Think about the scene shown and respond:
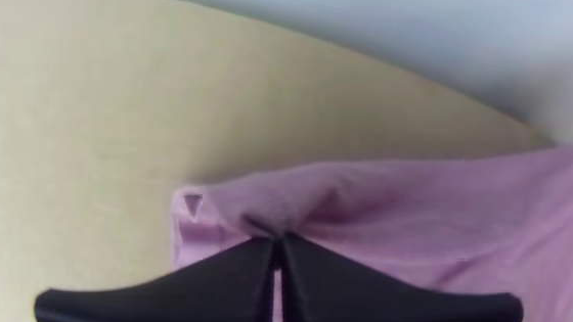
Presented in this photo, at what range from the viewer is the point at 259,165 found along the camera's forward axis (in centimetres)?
22.3

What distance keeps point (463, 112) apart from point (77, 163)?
411 millimetres

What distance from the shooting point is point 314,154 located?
249mm

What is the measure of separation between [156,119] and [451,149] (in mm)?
294

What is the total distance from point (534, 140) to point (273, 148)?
0.544 metres

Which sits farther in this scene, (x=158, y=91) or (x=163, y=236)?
(x=158, y=91)

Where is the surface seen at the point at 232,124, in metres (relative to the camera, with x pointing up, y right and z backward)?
(0.024, -0.035, -0.226)

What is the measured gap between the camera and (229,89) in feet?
0.771

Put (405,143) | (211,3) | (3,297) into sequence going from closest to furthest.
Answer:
(3,297) < (405,143) < (211,3)

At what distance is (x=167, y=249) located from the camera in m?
0.174

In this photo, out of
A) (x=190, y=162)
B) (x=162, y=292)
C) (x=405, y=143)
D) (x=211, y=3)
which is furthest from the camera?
(x=211, y=3)

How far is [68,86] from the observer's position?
17.8 cm

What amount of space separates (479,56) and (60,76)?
23.03 inches

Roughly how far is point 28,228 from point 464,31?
21.87 inches

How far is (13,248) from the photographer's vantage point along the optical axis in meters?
0.132

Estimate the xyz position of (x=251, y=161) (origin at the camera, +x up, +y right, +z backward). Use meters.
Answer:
(0.000, -0.022, -0.221)

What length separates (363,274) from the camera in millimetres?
65

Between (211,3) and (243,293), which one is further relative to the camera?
(211,3)

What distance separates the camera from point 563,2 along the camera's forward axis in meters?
0.389

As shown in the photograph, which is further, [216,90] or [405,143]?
[405,143]

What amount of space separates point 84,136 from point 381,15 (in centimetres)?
38.9

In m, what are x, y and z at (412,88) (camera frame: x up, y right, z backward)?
(0.077, 0.136, -0.358)

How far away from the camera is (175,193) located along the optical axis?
18.5 cm
